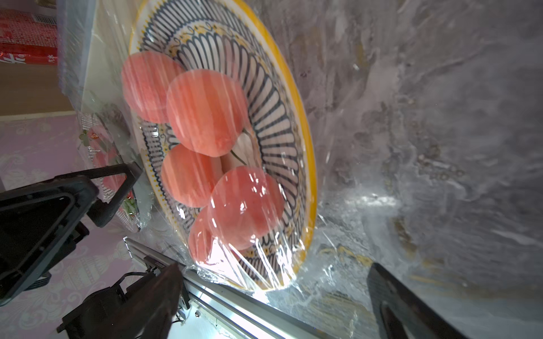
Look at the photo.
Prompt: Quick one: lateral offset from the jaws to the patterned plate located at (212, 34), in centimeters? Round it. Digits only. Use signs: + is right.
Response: -4

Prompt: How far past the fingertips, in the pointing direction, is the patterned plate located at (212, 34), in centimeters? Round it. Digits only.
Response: 9

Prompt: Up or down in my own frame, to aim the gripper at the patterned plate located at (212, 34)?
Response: up

